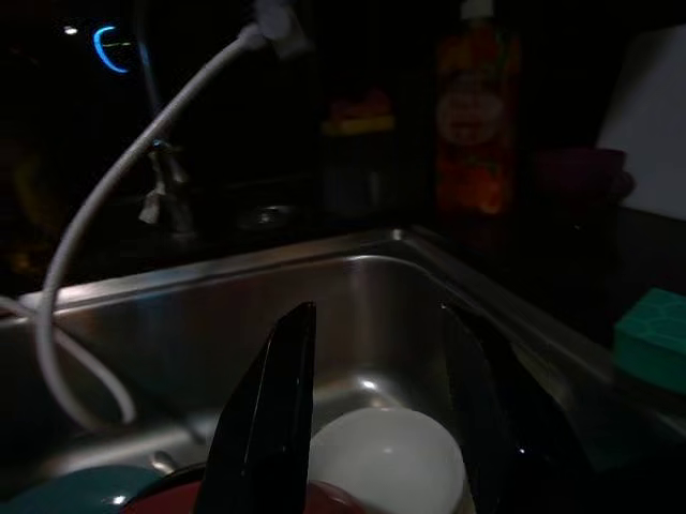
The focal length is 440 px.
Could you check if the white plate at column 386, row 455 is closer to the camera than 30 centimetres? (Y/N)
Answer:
N
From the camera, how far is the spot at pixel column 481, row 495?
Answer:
7.4 centimetres
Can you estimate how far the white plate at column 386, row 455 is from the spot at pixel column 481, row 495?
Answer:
37.5 centimetres
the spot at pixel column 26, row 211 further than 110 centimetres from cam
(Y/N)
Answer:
N
